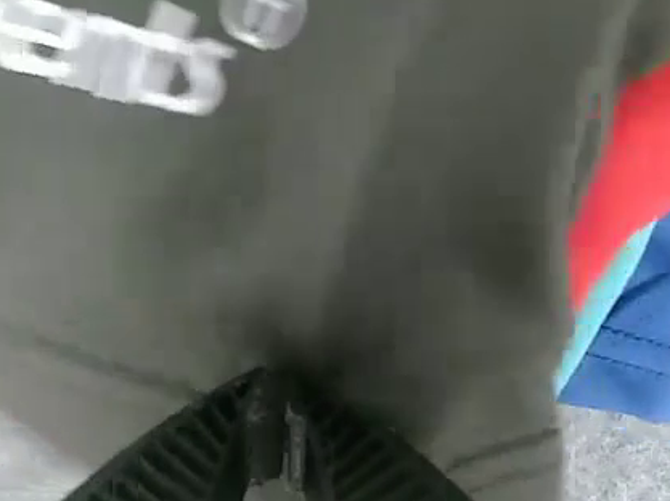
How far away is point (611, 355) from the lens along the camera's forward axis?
164 millimetres

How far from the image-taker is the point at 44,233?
0.176 m

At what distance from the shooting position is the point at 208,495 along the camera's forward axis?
0.098 metres

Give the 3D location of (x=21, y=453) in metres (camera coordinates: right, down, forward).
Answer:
(-0.098, 0.064, 0.227)

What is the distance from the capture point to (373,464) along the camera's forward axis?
0.105 metres

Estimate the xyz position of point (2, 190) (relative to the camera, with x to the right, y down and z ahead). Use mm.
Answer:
(-80, -14, 176)

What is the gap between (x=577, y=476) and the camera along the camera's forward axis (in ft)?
0.733

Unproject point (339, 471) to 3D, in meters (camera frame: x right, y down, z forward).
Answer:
(0.001, 0.032, 0.103)

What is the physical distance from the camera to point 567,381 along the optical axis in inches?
6.48

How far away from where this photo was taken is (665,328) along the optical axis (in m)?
0.162

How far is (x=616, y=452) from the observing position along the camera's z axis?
221 mm

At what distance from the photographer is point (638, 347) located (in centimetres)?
16.3
